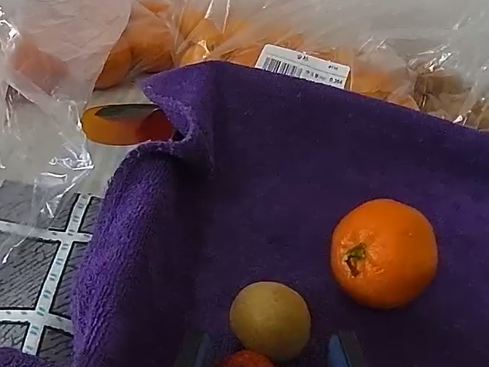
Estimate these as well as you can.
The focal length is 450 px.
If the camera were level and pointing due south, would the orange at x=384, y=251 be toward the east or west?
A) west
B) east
A
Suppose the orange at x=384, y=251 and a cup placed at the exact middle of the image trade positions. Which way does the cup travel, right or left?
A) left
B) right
B
